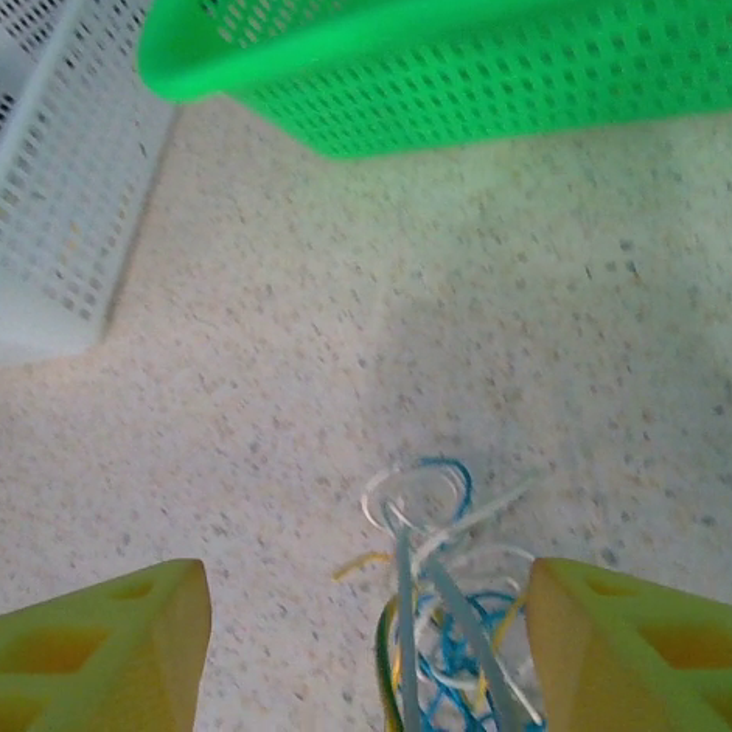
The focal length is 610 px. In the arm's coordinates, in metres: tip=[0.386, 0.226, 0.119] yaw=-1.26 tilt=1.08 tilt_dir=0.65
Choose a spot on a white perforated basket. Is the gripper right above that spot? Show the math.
White perforated basket: pixel (5, 184)
Spot straight below the gripper: (567, 647)
Offset right in the picture ≈ -0.210 m
Offset up in the picture ≈ 0.210 m
Picture right, in the arm's axes = (cos(yaw), sin(yaw)) = (cos(-1.26), sin(-1.26)) = (0.306, -0.952)
Picture up, in the arm's axes = (-sin(yaw), cos(yaw)) = (0.952, 0.306)
Move = offset right × picture right + offset up × picture up = -0.210 × (0.306, -0.952) + 0.210 × (0.952, 0.306) = (0.136, 0.264) m
Target = tip + move = (0.386, 0.226) + (0.136, 0.264) = (0.522, 0.490) m
Length of the move = √(0.136² + 0.264²) = 0.297 m
Lined up (within 0.02 m)? 0.297 ≥ 0.02, so no
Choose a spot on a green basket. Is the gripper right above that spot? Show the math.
Green basket: pixel (364, 70)
Spot straight below the gripper: (567, 647)
Offset right in the picture ≈ -0.020 m
Offset up in the picture ≈ 0.186 m
Picture right, in the arm's axes = (cos(yaw), sin(yaw)) = (cos(-1.26), sin(-1.26)) = (0.306, -0.952)
Picture up, in the arm's axes = (-sin(yaw), cos(yaw)) = (0.952, 0.306)
Move = offset right × picture right + offset up × picture up = -0.020 × (0.306, -0.952) + 0.186 × (0.952, 0.306) = (0.171, 0.076) m
Target = tip + move = (0.386, 0.226) + (0.171, 0.076) = (0.557, 0.302) m
Length of the move = √(0.171² + 0.076²) = 0.187 m
Lined up (within 0.02 m)? 0.187 ≥ 0.02, so no
